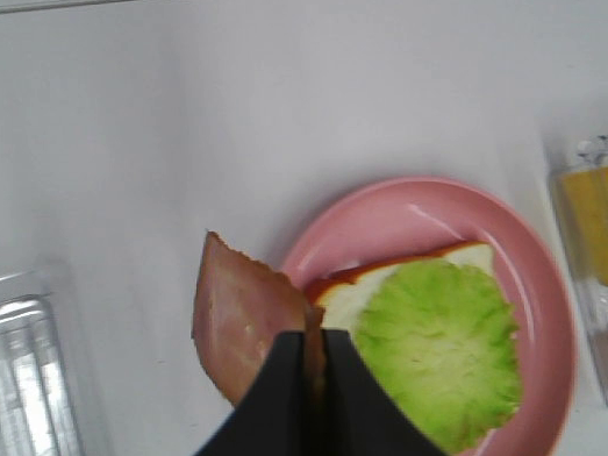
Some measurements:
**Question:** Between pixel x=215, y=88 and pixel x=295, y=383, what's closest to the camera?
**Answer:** Pixel x=295, y=383.

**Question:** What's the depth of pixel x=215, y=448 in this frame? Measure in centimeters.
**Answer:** 7.6 centimetres.

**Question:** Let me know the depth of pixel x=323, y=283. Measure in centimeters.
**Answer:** 33.5 centimetres.

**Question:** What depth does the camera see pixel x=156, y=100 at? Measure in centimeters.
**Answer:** 33.0 centimetres.

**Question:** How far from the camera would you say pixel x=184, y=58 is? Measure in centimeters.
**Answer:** 33.7 centimetres.

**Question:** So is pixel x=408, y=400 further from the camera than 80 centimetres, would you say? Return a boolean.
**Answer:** False

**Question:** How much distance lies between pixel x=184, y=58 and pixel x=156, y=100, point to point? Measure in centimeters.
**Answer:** 3.1 centimetres.

